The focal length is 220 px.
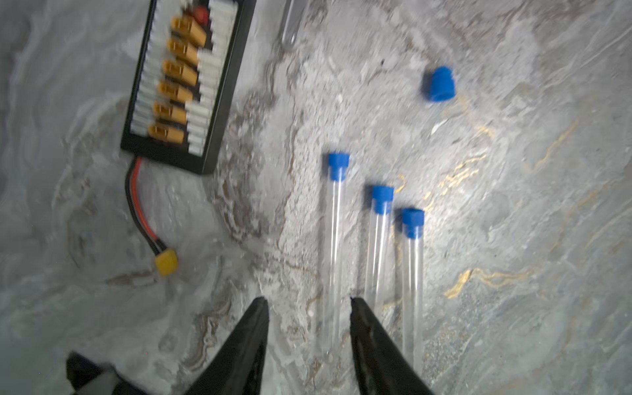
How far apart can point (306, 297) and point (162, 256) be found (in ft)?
0.40

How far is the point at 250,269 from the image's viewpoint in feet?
0.61

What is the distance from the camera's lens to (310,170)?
178 mm

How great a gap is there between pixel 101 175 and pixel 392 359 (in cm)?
24.4

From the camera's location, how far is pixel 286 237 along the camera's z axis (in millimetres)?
183

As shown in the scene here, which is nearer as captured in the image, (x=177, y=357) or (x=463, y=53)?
(x=463, y=53)

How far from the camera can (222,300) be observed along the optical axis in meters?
0.19

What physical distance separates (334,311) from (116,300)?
19.1 cm

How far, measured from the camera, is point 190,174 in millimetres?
184

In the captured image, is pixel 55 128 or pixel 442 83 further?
pixel 55 128

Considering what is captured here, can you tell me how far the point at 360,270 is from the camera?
18.1 cm

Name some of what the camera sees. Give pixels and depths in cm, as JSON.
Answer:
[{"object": "capped test tubes", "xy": [376, 256], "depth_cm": 17.8}]

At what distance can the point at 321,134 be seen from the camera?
175 mm

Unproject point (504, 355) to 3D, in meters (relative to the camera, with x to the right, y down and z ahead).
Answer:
(0.157, 0.129, 0.180)

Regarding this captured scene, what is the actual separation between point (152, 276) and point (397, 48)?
266mm

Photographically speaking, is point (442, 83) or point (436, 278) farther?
point (436, 278)

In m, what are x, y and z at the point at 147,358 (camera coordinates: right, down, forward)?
(-0.146, 0.144, 0.197)

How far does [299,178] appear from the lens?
17.9 cm
